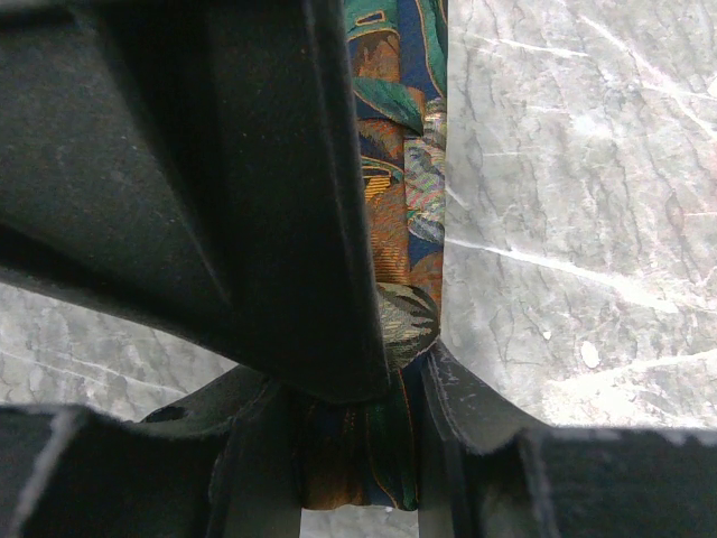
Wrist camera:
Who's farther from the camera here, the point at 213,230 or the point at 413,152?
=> point at 413,152
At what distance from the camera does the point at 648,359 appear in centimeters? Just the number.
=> 15.3
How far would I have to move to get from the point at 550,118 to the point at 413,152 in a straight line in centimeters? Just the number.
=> 5.2
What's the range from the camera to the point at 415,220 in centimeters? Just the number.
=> 15.6
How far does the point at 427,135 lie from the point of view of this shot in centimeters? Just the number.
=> 16.1
